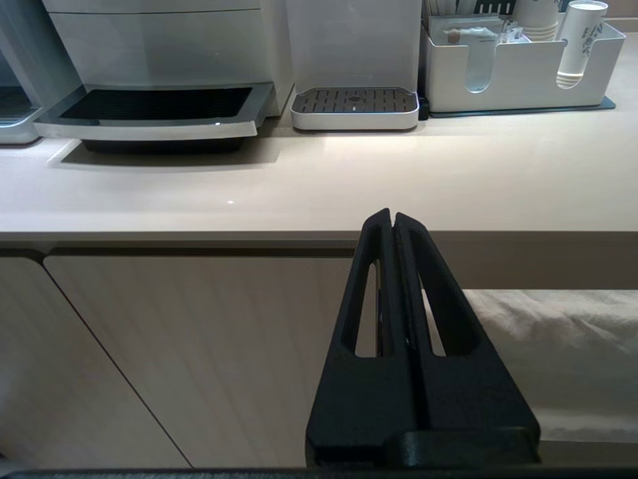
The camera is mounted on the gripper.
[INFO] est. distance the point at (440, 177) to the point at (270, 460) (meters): 0.701
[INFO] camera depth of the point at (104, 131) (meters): 0.569
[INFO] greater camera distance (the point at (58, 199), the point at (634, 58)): point at (634, 58)
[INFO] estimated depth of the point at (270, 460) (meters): 0.899
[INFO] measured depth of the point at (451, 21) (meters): 0.595
